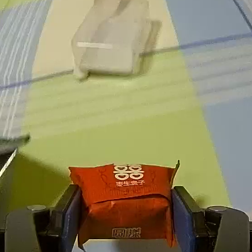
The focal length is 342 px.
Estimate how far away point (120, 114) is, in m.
0.271
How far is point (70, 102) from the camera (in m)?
0.292
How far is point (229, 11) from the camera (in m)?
0.343
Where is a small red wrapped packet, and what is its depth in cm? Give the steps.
Pixel: (127, 203)
Edges: (124, 164), (126, 239)
Span in the image = √((126 - 124)² + (239 - 164)²) = 75 px
True span ≈ 3.1 cm
Distance = focal length × true span / span in the image = 342 × 3.1 / 75 = 14.1 cm
